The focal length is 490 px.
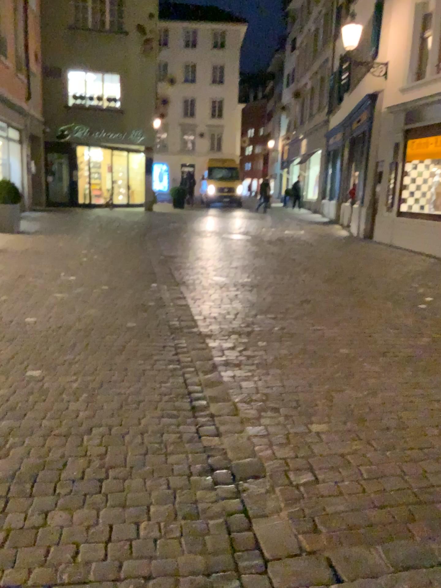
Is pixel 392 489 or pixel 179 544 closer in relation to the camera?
pixel 179 544

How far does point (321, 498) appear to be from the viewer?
2.10 metres

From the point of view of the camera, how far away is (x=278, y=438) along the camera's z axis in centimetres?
258

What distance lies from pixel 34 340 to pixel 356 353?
249 centimetres

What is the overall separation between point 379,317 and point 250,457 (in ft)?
9.61

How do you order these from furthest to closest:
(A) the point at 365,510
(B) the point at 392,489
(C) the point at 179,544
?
(B) the point at 392,489 > (A) the point at 365,510 > (C) the point at 179,544

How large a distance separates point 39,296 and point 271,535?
3.69m

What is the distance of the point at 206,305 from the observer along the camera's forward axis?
498 cm

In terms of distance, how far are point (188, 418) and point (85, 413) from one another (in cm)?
57

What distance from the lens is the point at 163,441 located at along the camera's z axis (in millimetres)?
2490

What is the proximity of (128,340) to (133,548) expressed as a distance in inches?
88.7

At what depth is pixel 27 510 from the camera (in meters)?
1.92

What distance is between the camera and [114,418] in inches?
105

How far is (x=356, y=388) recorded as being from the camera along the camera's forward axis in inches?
127

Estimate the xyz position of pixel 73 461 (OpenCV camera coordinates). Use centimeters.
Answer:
(-67, 79, 224)

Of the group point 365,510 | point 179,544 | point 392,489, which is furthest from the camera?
point 392,489

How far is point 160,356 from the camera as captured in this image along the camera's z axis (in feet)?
12.0

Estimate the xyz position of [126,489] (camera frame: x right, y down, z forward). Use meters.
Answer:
(-0.40, 0.85, 2.08)

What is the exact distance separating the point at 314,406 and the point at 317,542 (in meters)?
1.16

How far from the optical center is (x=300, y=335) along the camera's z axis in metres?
4.26

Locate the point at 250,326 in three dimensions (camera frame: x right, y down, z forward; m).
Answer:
(0.28, 0.35, 4.44)

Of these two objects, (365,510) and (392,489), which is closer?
(365,510)
